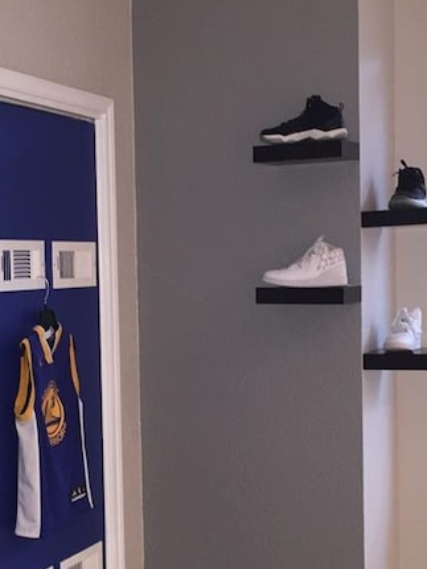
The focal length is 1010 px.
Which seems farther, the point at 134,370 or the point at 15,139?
the point at 134,370

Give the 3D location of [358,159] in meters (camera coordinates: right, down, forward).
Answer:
(0.42, -0.36, 2.97)

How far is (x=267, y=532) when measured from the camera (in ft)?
10.4

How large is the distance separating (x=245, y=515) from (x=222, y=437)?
257 millimetres

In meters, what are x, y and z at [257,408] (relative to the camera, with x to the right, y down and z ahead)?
(0.14, 0.39, 3.17)

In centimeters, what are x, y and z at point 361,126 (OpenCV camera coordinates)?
(44, -47, 302)

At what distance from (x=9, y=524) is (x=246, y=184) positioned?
125cm

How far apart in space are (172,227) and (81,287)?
1.32 feet

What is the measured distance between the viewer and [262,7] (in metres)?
3.12

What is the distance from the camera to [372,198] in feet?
10.2

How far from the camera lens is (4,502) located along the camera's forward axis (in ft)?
8.79

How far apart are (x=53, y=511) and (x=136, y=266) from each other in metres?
0.90

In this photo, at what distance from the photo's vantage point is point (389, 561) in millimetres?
3293

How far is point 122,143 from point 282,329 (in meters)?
0.79

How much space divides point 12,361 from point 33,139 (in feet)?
2.06

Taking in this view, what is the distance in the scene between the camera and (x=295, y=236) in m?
3.10

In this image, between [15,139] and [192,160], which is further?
[192,160]

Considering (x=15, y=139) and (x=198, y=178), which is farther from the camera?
(x=198, y=178)

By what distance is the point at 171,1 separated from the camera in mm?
3239

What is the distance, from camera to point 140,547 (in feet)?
10.9

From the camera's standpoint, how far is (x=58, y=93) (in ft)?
9.43
